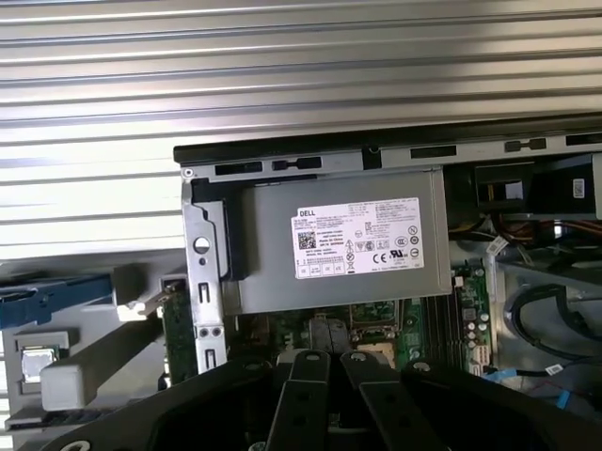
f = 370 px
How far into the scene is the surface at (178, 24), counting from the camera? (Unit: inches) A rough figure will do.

15 inches

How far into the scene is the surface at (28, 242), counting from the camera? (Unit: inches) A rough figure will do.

15 inches

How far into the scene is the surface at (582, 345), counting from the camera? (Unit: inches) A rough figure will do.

15 inches

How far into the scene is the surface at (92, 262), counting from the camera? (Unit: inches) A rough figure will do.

15 inches

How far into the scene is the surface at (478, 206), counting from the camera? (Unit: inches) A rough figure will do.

9 inches

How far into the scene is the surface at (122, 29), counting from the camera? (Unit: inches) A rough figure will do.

15 inches

